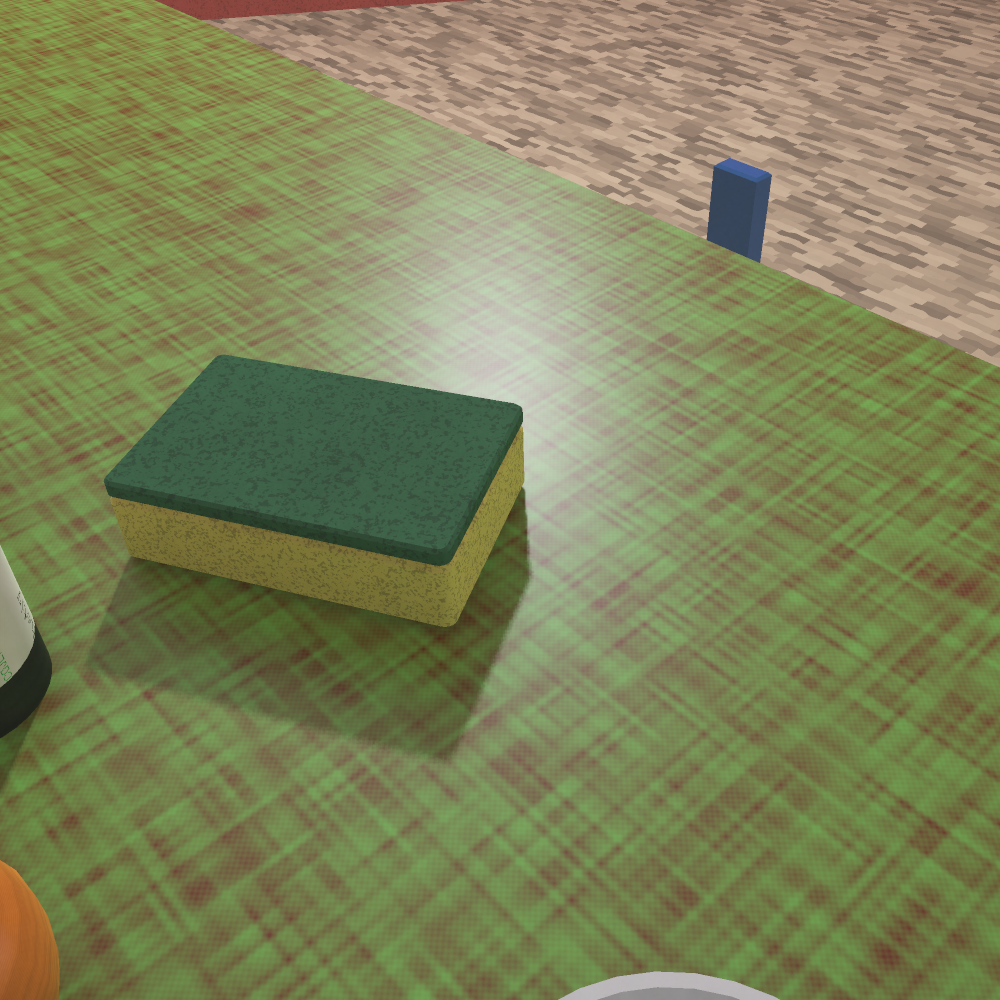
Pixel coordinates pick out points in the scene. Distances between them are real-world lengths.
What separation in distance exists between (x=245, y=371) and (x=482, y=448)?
0.282ft

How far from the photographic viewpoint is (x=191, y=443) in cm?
32.0

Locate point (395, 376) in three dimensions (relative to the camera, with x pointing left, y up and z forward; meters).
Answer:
(0.037, 0.044, 0.395)

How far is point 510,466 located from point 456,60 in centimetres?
238.0

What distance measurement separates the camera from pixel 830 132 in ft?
6.992

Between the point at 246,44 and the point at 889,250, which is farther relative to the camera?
the point at 889,250

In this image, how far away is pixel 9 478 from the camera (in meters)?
0.359

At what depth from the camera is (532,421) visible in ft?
1.222

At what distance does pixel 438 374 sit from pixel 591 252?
0.104m

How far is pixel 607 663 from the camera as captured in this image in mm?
292

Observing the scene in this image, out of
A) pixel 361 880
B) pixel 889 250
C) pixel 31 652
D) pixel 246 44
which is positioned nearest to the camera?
pixel 361 880

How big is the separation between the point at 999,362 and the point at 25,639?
59.57 inches

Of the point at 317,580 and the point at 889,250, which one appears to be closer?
the point at 317,580

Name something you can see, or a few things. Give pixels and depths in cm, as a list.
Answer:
- sponge [324,486]: 30.3 cm

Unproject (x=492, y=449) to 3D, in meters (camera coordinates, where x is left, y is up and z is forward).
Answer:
(0.002, 0.014, 0.313)

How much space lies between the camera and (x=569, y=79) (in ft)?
7.818

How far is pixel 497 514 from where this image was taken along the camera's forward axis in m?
0.322

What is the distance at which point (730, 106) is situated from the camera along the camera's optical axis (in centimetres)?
224.3
